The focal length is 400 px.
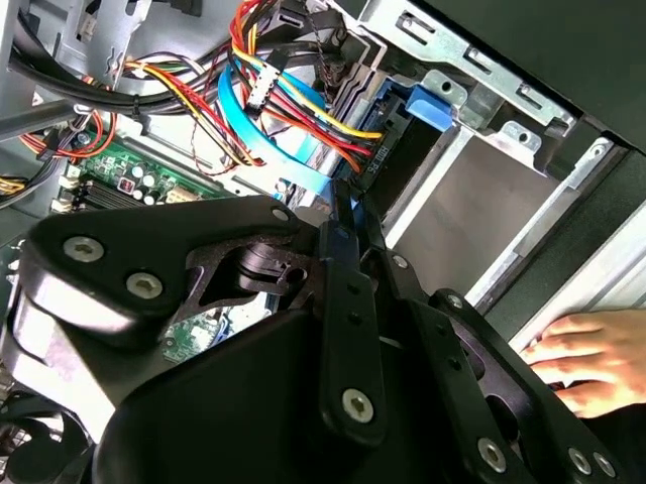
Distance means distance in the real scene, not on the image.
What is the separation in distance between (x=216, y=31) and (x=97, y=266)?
0.251 m

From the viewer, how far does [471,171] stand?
25.8cm

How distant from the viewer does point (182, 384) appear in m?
0.063

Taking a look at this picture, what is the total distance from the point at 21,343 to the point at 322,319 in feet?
0.190

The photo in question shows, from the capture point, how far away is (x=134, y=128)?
0.939 feet

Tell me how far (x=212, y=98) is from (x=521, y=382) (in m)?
0.208

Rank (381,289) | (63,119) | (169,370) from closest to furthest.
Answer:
1. (169,370)
2. (381,289)
3. (63,119)

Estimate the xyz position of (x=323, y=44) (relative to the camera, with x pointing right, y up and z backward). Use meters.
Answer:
(0.001, 0.107, -0.218)

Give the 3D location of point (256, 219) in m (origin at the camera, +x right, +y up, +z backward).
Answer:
(-0.017, 0.005, -0.104)

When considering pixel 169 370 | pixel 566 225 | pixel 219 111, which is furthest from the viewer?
pixel 219 111

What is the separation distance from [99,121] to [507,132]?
25.1cm

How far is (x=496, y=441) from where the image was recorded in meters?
0.070

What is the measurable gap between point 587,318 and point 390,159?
1.061 feet

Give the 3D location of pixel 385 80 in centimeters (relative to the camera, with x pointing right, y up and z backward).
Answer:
(2.4, 6.1, -15.2)

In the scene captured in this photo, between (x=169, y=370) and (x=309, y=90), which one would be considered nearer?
(x=169, y=370)

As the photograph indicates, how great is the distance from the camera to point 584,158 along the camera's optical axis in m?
0.143

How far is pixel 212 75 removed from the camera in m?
0.228

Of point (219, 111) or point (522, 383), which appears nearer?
point (522, 383)

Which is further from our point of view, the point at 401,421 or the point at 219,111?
the point at 219,111

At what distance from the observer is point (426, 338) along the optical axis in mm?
89

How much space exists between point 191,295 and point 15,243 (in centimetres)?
28.3

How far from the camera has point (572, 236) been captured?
0.149 m

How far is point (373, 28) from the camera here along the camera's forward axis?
0.403 feet
